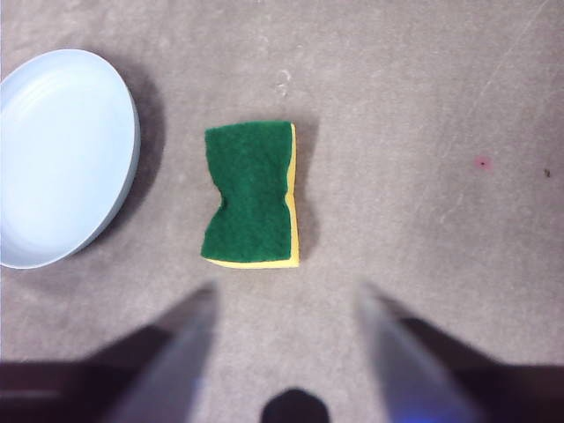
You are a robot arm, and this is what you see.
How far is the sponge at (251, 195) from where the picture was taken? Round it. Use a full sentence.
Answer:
Relative to the camera, the sponge at (251, 195) sits at a depth of 11in.
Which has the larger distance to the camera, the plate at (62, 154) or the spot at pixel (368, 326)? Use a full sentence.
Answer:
Between the plate at (62, 154) and the spot at pixel (368, 326), the object deeper in the scene is the plate at (62, 154).
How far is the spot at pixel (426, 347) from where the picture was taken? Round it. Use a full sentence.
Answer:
The scene depth at the spot at pixel (426, 347) is 3in.
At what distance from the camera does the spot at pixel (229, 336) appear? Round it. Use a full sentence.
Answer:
Measured from the camera, the spot at pixel (229, 336) is 12in away.
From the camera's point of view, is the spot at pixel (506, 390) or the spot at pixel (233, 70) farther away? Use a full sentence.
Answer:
Looking at the spot at pixel (233, 70) and the spot at pixel (506, 390), the one further back is the spot at pixel (233, 70).
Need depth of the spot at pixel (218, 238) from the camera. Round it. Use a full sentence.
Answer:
From the lens, the spot at pixel (218, 238) is about 11in away.
